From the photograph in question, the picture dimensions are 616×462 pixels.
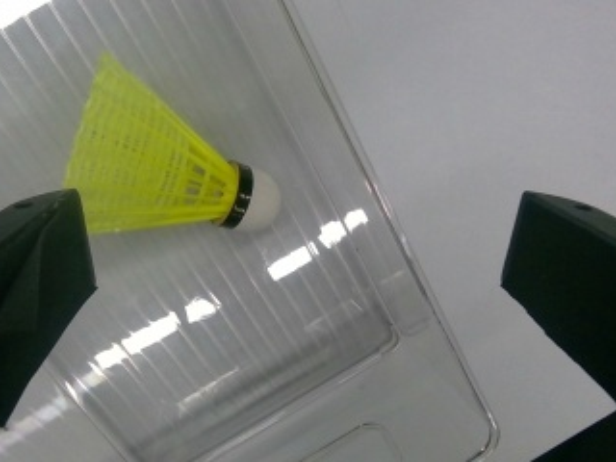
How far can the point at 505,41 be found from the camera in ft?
0.65

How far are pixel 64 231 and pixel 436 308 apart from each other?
19.2cm

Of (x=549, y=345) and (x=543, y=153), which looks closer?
(x=543, y=153)

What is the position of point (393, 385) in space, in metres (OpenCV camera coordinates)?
(0.046, 0.084, 0.230)

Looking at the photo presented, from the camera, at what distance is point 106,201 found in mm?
137

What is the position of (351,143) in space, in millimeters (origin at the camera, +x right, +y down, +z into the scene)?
(19, -40, 192)

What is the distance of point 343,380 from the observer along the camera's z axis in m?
0.22

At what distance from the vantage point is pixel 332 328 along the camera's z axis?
212 mm

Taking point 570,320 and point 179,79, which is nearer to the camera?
point 570,320

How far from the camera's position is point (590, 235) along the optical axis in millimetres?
77

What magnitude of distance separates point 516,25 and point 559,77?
0.113 ft

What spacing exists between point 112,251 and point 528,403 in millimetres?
248

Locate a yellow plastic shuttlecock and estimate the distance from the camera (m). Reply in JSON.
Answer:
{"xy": [162, 168], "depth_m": 0.140}

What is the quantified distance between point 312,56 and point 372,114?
0.121ft

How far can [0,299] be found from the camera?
5.7 centimetres

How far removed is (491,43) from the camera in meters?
0.20

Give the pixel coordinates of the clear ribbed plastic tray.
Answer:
[372,318]

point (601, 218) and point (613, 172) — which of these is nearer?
point (601, 218)

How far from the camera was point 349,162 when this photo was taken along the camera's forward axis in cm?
19.4
